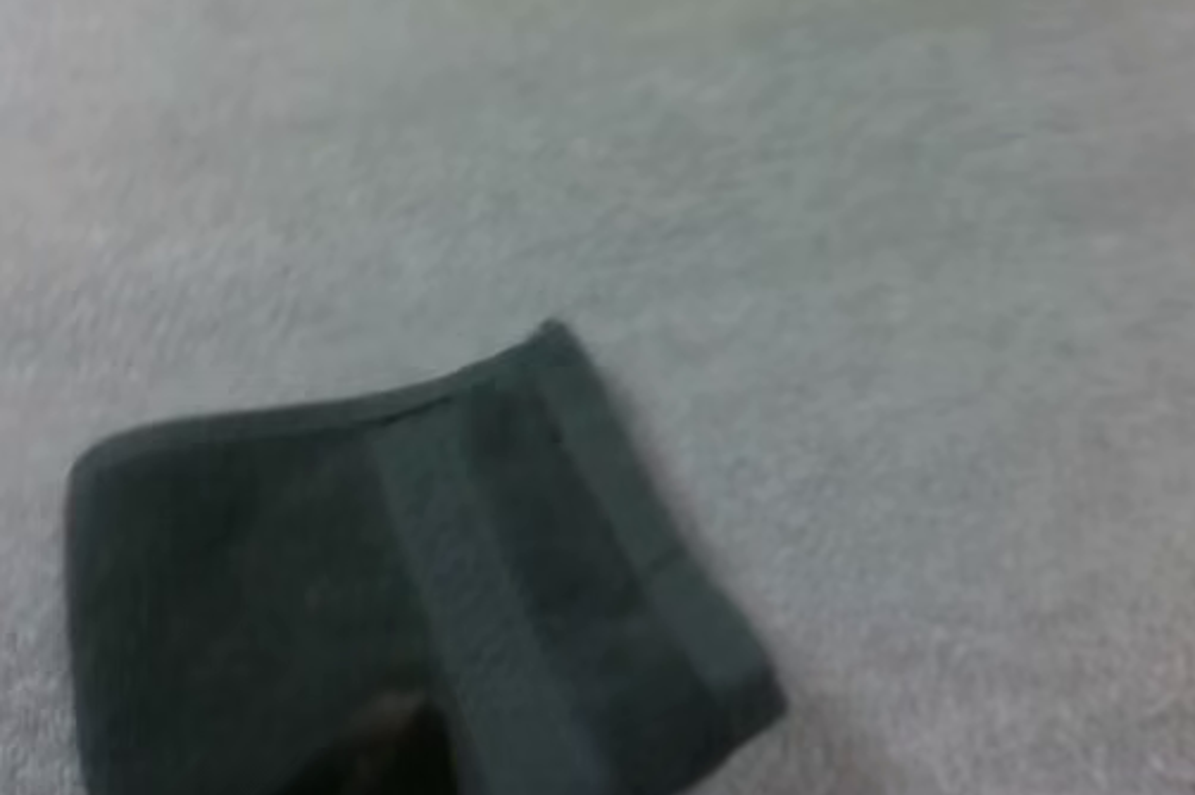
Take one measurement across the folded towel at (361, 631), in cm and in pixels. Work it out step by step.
Actual span ~ 15.4 cm
Edges: (75, 704), (693, 548)
Span in the image = sqrt((693 - 75)**2 + (704 - 548)**2) = 637 px
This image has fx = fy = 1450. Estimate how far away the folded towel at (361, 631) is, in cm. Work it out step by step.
Distance = focal length * actual span / span in the image = 1450 * 15.4 / 637 = 35.1 cm
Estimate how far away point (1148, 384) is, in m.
0.436
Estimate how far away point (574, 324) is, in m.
0.422
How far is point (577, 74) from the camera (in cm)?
46.0
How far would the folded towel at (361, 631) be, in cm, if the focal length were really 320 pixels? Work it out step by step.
Distance = focal length * actual span / span in the image = 320 * 15.4 / 637 = 7.7 cm
